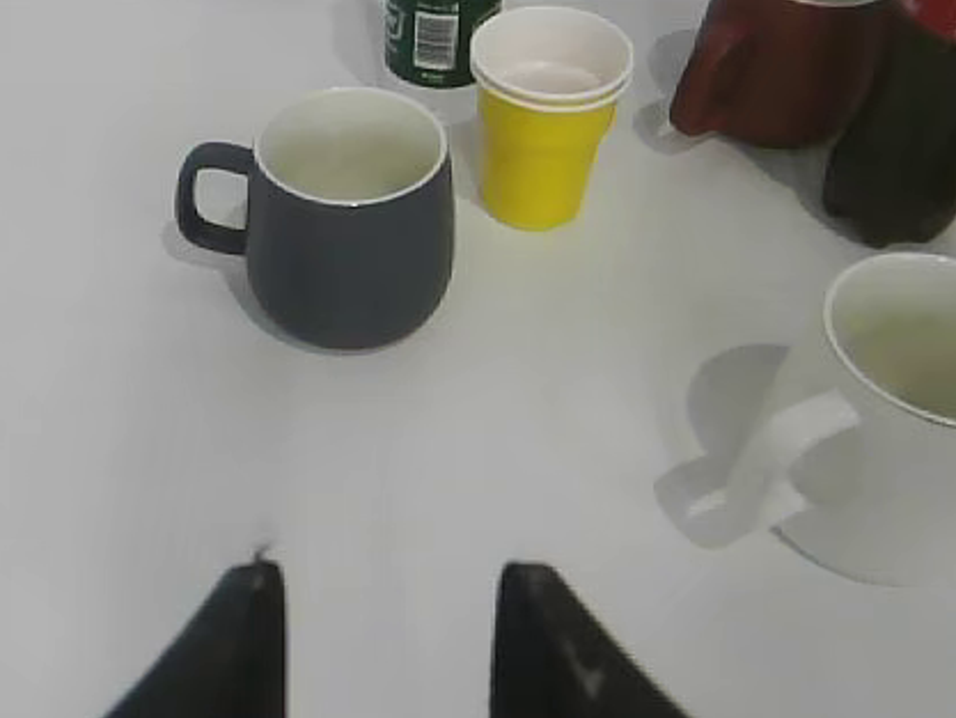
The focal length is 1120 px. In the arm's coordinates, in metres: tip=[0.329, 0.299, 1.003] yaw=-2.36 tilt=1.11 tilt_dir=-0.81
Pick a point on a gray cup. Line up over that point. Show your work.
Gray cup: pixel (351, 219)
Going straight down, the gripper lands: below the picture
Error right in the picture ≈ -0.001 m
Error up in the picture ≈ 0.266 m
Picture right, in the arm's axes = (cos(yaw), sin(yaw)) = (cos(-2.36), sin(-2.36)) = (-0.710, -0.704)
Picture up, in the arm's axes = (-sin(yaw), cos(yaw)) = (0.704, -0.710)
Move = error right * picture right + error up * picture up = -0.001 * (-0.710, -0.704) + 0.266 * (0.704, -0.710) = (0.188, -0.188) m
Target = tip + move = (0.329, 0.299) + (0.188, -0.188) = (0.517, 0.111) m
Length of the move = sqrt(0.188^2 + (-0.188)^2) = 0.266 m
Lined up already (within 0.02 m)? 0.266 >= 0.02, so no
